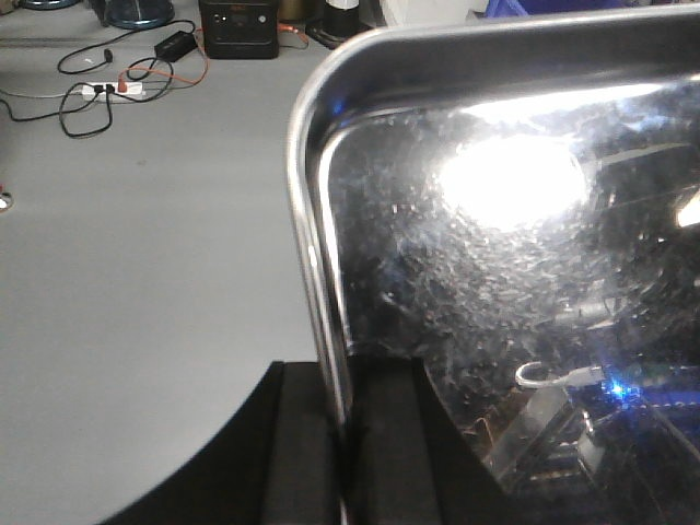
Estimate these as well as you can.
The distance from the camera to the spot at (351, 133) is 15 cm.
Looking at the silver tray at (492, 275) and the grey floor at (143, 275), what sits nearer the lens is the silver tray.
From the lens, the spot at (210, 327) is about 140 cm away.
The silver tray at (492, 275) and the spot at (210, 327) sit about 132 cm from each other.
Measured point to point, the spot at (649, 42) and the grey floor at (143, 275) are 148 cm apart.
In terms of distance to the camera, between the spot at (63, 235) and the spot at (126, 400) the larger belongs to the spot at (63, 235).
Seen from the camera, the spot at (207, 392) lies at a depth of 125 cm.
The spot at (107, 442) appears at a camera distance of 106 cm.
